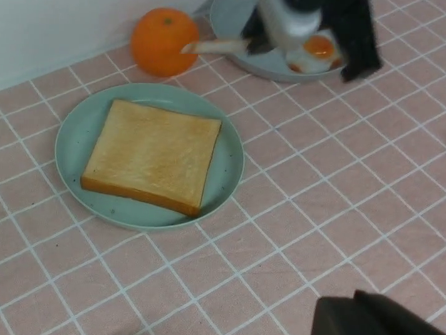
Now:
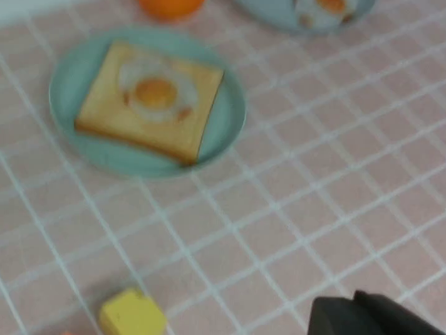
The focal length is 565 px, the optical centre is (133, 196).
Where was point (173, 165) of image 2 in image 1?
[177, 215]
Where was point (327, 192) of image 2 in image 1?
[329, 233]
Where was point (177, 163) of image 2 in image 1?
[181, 213]
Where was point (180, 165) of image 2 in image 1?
[185, 215]
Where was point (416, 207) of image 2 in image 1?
[417, 243]
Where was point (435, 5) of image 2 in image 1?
[420, 43]
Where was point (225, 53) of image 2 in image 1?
[221, 103]
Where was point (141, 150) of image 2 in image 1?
[146, 203]
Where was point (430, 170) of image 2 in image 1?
[427, 206]
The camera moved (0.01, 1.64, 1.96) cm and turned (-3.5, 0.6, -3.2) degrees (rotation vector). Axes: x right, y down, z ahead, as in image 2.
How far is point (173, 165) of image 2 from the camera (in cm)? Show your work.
Same point in image 1: (177, 215)
Lens distortion: small
Corrected for the turn = (177, 215) rotated by (3.5, -0.6, 3.2) degrees = (171, 183)
Parallax in y = 183 − 165 = 18 px
Pixels from centre = 183 − 196 = -13 px
Depth = (focal length × move down − pixels from centre × move ahead) / parallax = (565 × 1.64 − (-13) × 1.96) / 18 = (926.6 − (-25.48)) / 18 = 952.08 / 18 = 52.9 cm
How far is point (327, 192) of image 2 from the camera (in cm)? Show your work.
Same point in image 1: (329, 233)
Lens distortion: small
Corrected for the turn = (329, 233) rotated by (3.5, -0.6, 3.2) degrees = (320, 209)
Parallax in y = 209 − 192 = 17 px
Pixels from centre = 209 − 196 = 13 px
Depth = (focal length × move down − pixels from centre × move ahead) / parallax = (565 × 1.64 − 13 × 1.96) / 17 = (926.6 − 25.48) / 17 = 901.12 / 17 = 53.0 cm
